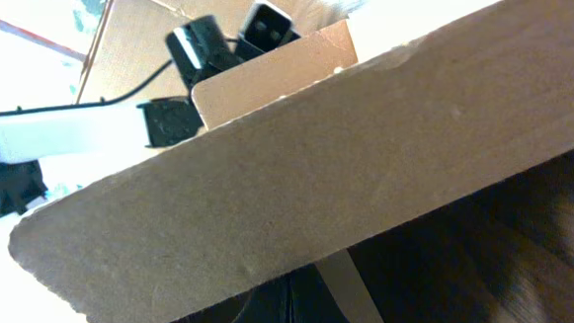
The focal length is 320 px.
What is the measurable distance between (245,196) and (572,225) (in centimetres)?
8.6

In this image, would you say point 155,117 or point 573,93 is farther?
point 155,117

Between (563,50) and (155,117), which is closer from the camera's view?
(563,50)

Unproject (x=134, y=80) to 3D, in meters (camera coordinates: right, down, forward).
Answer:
(-0.450, -0.240, 0.945)

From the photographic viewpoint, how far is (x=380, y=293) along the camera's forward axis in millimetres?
145

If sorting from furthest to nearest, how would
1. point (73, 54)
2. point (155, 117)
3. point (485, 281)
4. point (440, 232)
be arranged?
point (73, 54), point (155, 117), point (440, 232), point (485, 281)

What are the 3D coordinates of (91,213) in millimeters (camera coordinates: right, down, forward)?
(-44, 12, 72)

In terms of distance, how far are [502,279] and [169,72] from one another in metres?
0.995

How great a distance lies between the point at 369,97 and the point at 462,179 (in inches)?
1.37

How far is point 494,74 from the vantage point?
0.071 meters

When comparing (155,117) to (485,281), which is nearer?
(485,281)

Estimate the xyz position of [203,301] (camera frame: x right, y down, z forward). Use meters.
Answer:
(-0.022, 0.037, 0.085)

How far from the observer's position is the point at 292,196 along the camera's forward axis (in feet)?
0.250

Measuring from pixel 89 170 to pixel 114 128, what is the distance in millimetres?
709

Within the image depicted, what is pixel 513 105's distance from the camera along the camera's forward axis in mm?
75

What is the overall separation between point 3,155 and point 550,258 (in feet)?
1.693

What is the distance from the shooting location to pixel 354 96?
0.069 m

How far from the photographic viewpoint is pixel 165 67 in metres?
0.944

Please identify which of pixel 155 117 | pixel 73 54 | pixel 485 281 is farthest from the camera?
pixel 73 54

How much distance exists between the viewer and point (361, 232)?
0.083 m

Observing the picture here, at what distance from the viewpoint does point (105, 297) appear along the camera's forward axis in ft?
0.271

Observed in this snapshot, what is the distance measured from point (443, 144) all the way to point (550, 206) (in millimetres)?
43

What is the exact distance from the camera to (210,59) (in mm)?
328
